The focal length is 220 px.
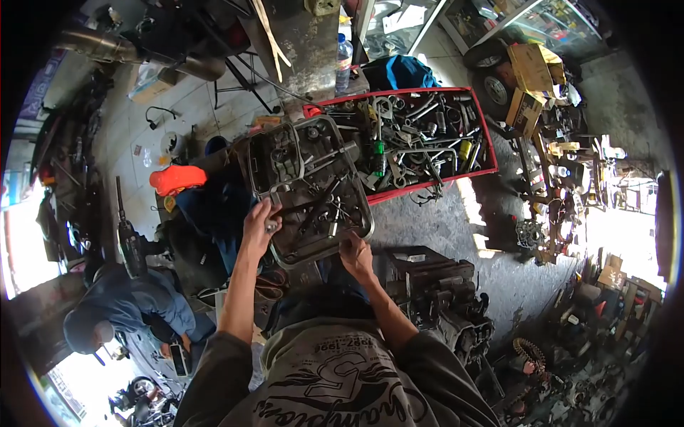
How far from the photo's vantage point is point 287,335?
0.439m

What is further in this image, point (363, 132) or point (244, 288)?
point (363, 132)

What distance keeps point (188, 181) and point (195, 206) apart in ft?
0.236

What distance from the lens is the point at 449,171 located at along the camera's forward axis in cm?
65.3

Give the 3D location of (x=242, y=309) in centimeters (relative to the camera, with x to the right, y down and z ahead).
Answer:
(-18.3, 16.2, 37.4)

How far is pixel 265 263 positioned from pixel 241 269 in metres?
0.209

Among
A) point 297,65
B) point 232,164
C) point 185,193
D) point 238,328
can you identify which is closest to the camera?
point 238,328

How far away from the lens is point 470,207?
1.337m

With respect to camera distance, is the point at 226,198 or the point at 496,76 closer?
the point at 226,198

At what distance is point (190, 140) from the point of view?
1080mm

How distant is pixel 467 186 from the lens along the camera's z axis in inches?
51.57

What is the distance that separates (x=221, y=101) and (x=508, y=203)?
215.7 cm

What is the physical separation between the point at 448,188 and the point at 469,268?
2.292ft

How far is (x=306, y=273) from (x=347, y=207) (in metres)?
0.234

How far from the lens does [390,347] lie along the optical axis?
1.312 ft

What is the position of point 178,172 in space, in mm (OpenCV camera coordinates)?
(-393, -131, 426)

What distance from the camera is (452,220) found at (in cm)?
134.6

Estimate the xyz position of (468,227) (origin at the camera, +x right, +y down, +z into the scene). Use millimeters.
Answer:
(931, 12, 1352)

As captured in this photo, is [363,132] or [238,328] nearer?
[238,328]

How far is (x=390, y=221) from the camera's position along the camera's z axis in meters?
1.350

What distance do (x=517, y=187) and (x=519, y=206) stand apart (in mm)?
168

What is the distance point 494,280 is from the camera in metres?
1.396

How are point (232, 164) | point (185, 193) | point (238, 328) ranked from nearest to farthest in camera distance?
point (238, 328)
point (185, 193)
point (232, 164)
